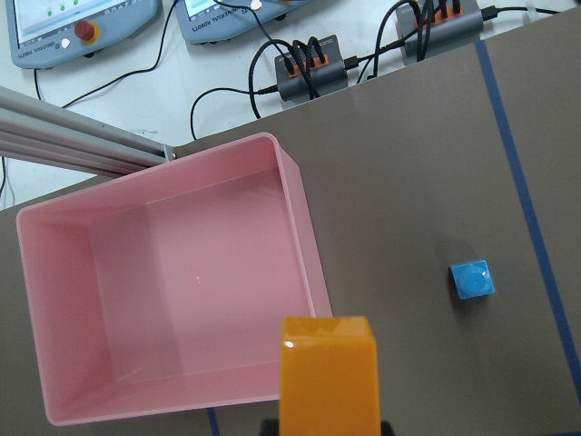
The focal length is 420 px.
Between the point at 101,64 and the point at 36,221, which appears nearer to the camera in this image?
the point at 36,221

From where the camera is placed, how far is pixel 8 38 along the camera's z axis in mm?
784

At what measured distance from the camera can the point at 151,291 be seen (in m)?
0.535

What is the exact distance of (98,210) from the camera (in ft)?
1.722

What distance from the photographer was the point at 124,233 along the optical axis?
0.550m

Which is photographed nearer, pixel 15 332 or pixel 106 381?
pixel 106 381

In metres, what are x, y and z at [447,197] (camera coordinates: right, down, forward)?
(0.163, -0.020, 0.439)

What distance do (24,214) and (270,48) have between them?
0.396 metres

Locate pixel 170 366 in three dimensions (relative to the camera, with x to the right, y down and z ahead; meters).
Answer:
(-0.151, 0.187, 0.523)

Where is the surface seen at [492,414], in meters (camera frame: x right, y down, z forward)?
(0.200, 0.197, 0.416)

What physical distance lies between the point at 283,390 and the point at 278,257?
1.163ft

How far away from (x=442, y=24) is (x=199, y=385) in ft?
1.695

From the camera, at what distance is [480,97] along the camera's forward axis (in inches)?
17.09

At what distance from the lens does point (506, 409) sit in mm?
413

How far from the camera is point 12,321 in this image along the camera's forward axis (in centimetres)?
60.4

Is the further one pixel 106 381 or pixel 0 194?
pixel 0 194

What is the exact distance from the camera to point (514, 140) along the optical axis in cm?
42.3

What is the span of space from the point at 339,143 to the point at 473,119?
0.461ft

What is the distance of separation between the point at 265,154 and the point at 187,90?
0.291 m

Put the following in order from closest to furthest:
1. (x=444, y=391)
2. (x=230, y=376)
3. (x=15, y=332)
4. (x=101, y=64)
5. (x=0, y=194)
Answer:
(x=444, y=391) → (x=230, y=376) → (x=15, y=332) → (x=101, y=64) → (x=0, y=194)

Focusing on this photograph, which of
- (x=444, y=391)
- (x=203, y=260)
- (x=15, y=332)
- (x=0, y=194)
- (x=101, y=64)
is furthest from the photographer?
(x=0, y=194)

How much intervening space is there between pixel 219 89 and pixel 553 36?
0.409 metres

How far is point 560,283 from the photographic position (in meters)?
0.405
